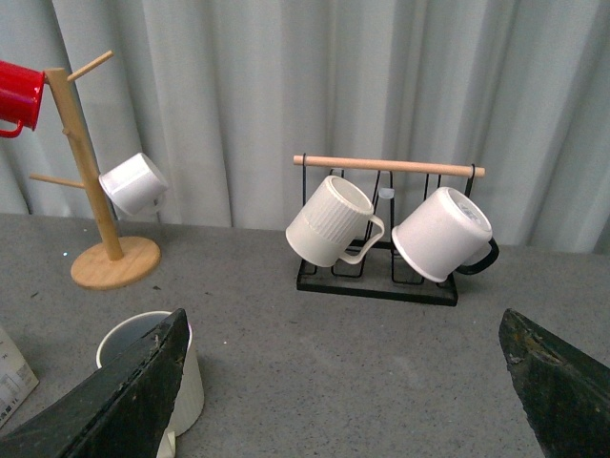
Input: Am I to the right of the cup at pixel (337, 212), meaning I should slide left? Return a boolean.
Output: False
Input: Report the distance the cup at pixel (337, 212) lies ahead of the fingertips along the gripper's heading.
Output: 13.1 inches
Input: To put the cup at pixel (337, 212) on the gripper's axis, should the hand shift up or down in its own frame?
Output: Down
